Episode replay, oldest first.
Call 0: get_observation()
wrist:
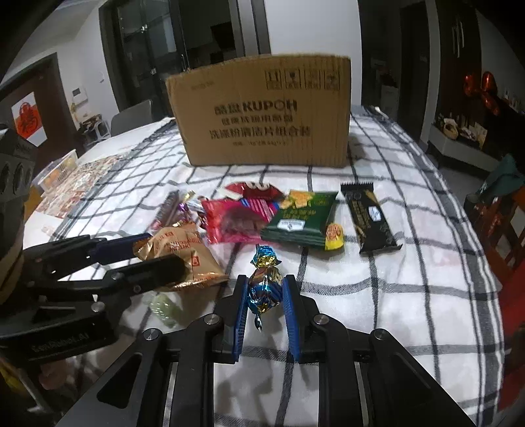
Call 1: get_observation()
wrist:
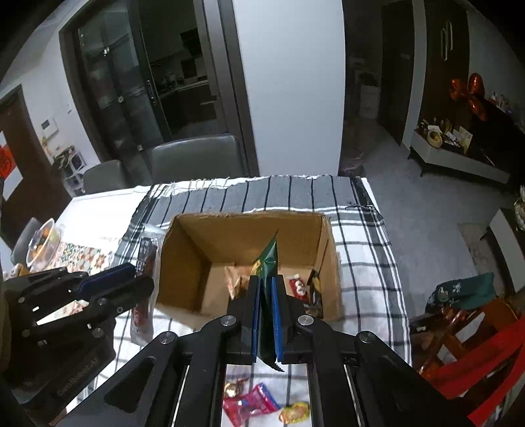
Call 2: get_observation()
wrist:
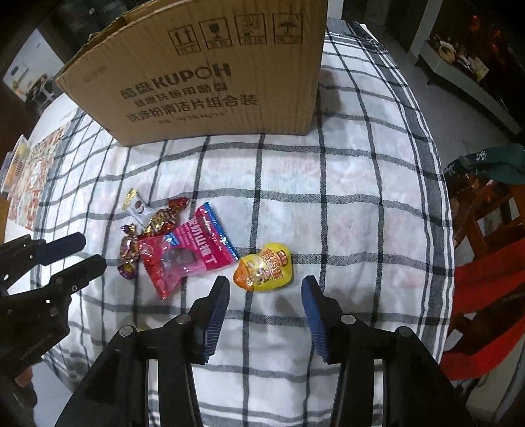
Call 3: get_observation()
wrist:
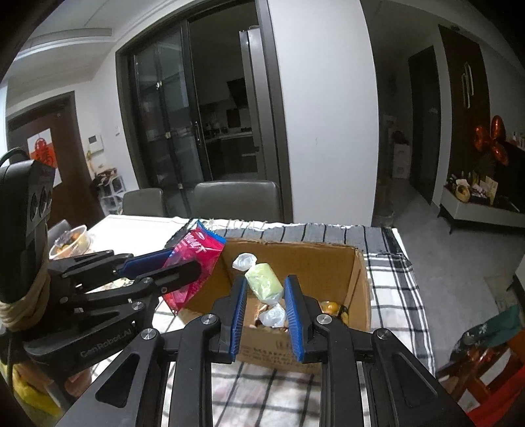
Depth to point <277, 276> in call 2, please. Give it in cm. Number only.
14.9
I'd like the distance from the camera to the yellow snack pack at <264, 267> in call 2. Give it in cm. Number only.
15.0
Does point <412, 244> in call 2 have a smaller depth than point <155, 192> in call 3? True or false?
true
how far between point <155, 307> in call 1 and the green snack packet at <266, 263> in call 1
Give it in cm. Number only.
17.8
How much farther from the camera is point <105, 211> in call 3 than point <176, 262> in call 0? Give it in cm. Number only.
174.7
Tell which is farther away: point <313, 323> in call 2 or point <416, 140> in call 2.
point <416, 140> in call 2
